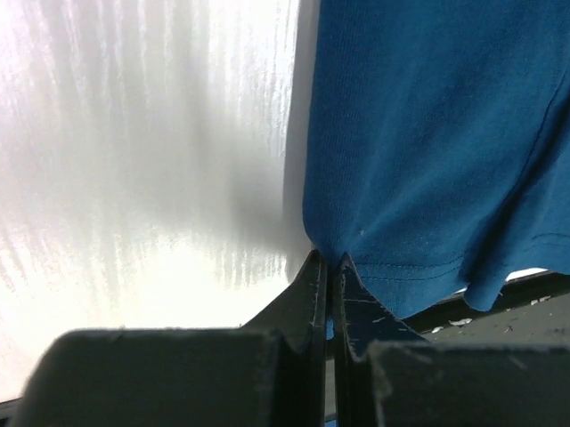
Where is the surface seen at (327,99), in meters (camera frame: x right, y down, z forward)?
(0.013, -0.034, 0.113)

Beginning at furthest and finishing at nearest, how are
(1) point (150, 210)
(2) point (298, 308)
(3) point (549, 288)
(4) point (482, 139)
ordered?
(3) point (549, 288) > (4) point (482, 139) > (1) point (150, 210) > (2) point (298, 308)

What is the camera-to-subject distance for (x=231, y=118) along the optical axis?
0.11 m

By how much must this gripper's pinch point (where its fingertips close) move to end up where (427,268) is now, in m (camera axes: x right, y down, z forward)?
(0.048, 0.006, 0.021)

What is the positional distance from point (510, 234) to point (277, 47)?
14.4cm

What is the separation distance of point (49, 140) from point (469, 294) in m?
0.19

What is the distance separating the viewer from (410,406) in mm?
29

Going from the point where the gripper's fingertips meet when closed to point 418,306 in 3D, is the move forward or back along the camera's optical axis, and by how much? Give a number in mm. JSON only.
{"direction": "forward", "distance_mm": 32}

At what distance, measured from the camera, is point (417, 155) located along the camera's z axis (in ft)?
0.45

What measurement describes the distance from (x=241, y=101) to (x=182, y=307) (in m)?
0.08

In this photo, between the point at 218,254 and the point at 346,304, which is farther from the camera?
the point at 218,254

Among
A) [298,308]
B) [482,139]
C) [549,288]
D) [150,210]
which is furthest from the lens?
[549,288]

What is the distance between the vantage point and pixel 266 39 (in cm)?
10.1

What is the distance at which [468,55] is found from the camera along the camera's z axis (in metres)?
0.12

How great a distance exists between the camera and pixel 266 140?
11.8 centimetres

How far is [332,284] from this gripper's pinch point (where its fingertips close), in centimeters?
3.9

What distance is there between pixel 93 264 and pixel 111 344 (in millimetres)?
100

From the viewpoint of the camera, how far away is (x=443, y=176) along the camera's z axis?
5.85 inches

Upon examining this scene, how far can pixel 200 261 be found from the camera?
5.39 inches

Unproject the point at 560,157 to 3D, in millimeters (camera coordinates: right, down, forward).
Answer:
(122, -25, 156)

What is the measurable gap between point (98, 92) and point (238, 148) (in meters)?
0.04

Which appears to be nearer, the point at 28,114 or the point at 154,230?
the point at 28,114

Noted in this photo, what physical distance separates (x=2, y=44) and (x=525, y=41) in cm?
15.0

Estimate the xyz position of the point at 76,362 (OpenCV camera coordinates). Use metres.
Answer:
(-0.018, 0.013, 0.035)

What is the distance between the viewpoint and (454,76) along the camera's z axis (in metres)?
0.13

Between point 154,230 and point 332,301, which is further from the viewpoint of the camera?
point 154,230

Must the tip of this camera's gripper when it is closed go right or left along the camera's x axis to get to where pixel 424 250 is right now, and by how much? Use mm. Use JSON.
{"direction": "right", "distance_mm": 44}
